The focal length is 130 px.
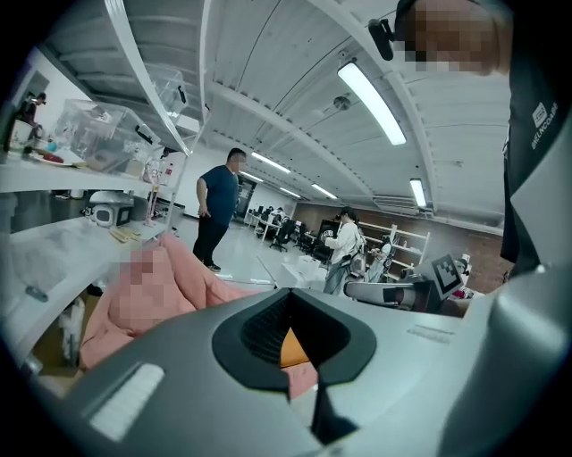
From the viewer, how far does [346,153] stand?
2.71 m

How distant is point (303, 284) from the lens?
68.01 inches

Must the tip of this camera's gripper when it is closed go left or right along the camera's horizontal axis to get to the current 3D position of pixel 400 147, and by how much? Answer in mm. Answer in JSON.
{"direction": "right", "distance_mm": 1963}

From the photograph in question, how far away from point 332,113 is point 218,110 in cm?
242.4

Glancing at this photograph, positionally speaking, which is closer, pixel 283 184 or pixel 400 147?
pixel 400 147

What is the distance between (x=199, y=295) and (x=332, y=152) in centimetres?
341.4

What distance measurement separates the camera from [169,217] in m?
1.24

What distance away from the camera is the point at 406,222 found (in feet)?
11.21

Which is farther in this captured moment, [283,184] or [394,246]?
[283,184]

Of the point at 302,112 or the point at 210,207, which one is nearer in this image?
the point at 210,207

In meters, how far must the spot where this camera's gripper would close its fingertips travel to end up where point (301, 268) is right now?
1.95

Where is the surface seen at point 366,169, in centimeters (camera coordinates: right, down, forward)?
(193.8, -135.2, 292.7)

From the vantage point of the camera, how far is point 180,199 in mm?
3852

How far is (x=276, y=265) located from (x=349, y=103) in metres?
3.18

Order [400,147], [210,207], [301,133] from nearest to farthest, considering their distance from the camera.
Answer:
[210,207] → [400,147] → [301,133]

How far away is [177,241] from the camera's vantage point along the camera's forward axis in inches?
20.46

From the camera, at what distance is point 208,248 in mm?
1681

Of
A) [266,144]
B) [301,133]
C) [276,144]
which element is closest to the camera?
[301,133]

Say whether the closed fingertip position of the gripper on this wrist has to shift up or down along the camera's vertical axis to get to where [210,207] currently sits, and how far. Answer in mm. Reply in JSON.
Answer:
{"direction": "up", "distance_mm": 255}

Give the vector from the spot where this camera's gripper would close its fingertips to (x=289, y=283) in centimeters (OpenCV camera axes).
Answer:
(0.4, 78.2, 167.9)

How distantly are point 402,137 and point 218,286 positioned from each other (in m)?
2.37

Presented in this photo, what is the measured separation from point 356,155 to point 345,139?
0.54 metres

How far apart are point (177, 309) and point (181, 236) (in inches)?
112.30

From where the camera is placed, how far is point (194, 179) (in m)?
3.98

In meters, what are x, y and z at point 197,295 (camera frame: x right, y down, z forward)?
(-0.438, 0.348, 0.531)

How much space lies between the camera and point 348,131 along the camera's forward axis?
2035 millimetres

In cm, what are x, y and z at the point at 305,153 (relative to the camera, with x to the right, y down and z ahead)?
(44.2, -185.1, 327.4)
